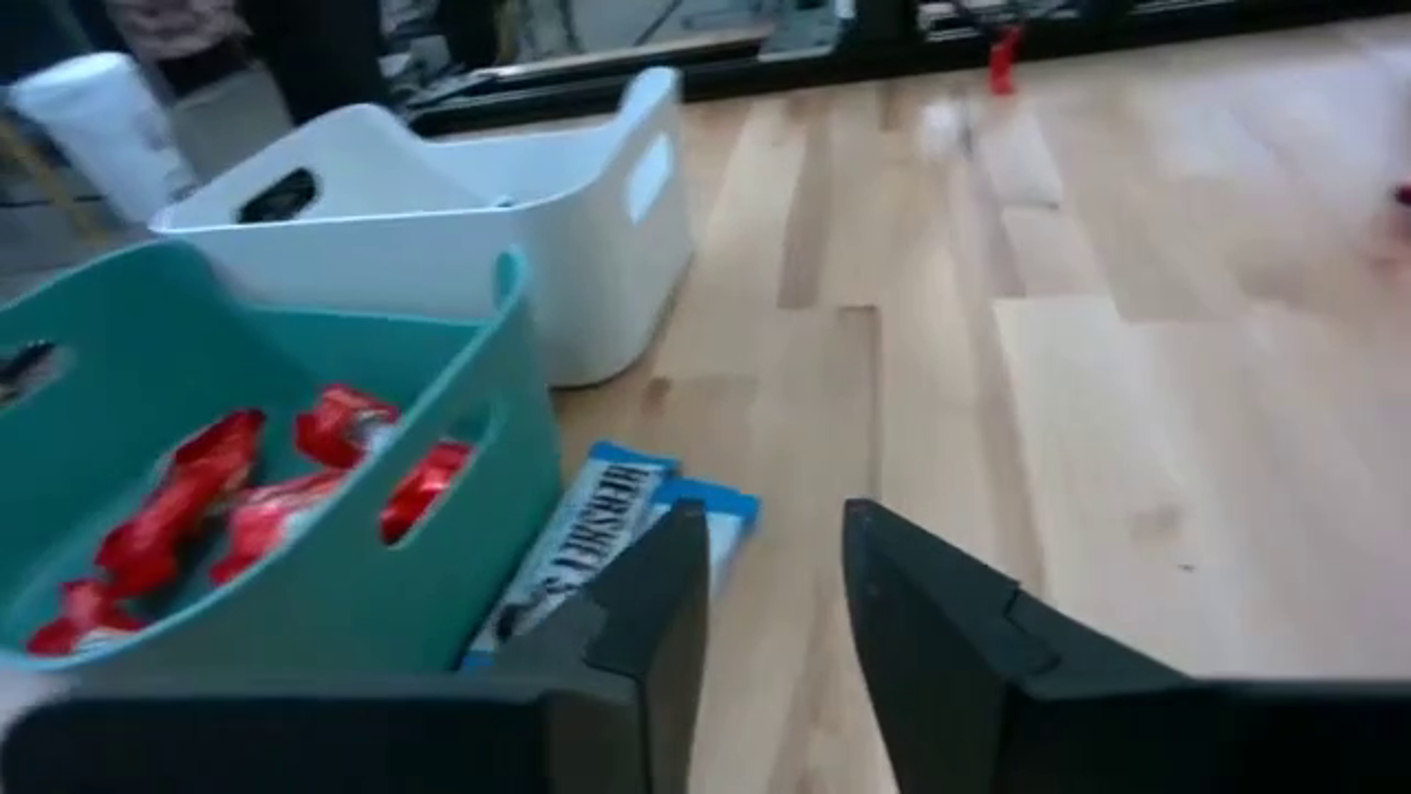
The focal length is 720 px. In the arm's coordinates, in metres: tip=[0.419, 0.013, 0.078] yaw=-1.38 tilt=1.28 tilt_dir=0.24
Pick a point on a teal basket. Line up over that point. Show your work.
Teal basket: at (173, 356)
Spot straight below the gripper: (815, 779)
Offset right in the image ~ -0.231 m
Offset up in the image ~ 0.157 m
Image right, in the arm's axes = (cos(yaw), sin(yaw)) = (cos(-1.38), sin(-1.38)) = (0.190, -0.982)
Image up, in the arm's axes = (-sin(yaw), cos(yaw)) = (0.982, 0.190)
Move = offset right * image right + offset up * image up = -0.231 * (0.190, -0.982) + 0.157 * (0.982, 0.190) = (0.110, 0.257) m
Target = tip + move = (0.419, 0.013) + (0.110, 0.257) = (0.529, 0.270) m
Length of the move = sqrt(0.110**2 + 0.257**2) = 0.280 m
Lined up to begin with (within 0.02 m)? 0.280 >= 0.02, so no
